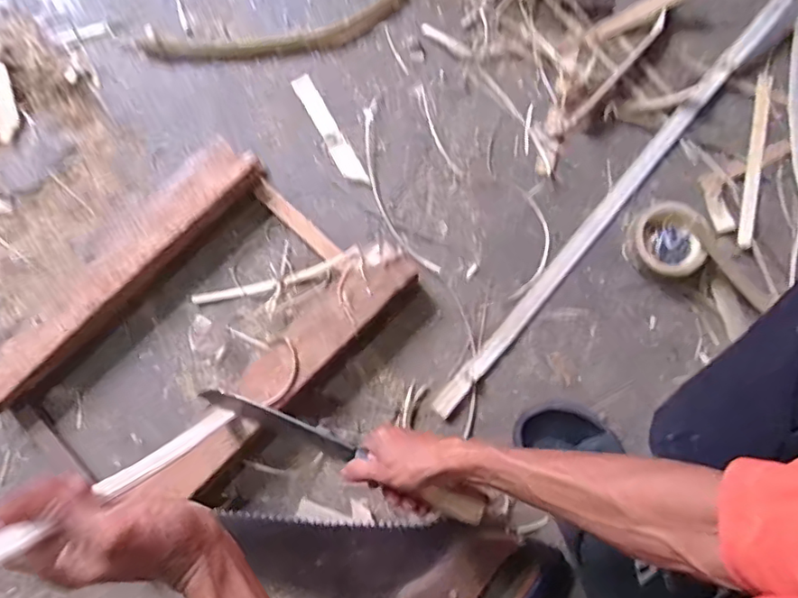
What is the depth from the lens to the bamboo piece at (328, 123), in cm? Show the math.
Edge pixels: (297, 77), (362, 183)
True size across the view ~ 15.1 cm
Apparent size = sqrt((362 - 297)**2 + (183 - 77)**2) = 124 px
Focal length ~ 570 px
Depth = focal length * true size / apparent size = 570 * 15.1 / 124 = 69.4 cm
